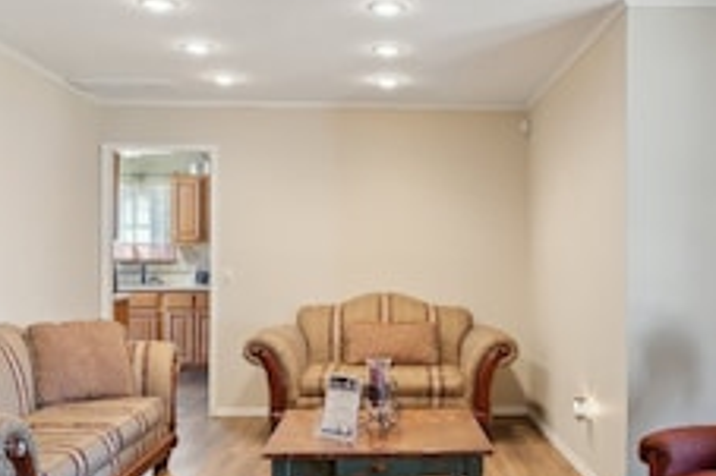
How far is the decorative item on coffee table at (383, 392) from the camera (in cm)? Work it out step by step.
Edge pixels: (379, 356), (381, 437)
Physical size ~ 40.4 cm
Apparent size = sqrt((381 - 379)**2 + (437 - 356)**2) = 81 px
Focal length ~ 790 px
Depth = focal length * physical size / apparent size = 790 * 40.4 / 81 = 394.0 cm
